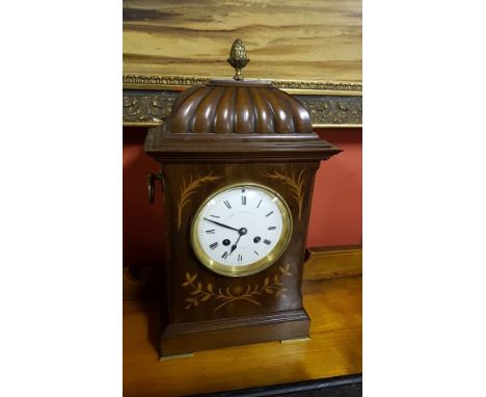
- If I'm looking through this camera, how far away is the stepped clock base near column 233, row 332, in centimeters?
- I'd estimate 70.9cm.
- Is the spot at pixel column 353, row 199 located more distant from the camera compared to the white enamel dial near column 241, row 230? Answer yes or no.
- Yes.
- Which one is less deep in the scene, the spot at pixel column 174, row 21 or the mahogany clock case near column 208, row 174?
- It looks like the mahogany clock case near column 208, row 174 is nearer.
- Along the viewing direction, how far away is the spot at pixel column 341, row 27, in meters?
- About 0.857m.
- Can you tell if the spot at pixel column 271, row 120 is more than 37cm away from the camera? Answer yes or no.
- Yes.
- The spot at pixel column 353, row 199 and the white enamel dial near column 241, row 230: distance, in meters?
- Around 0.374m, point to point.
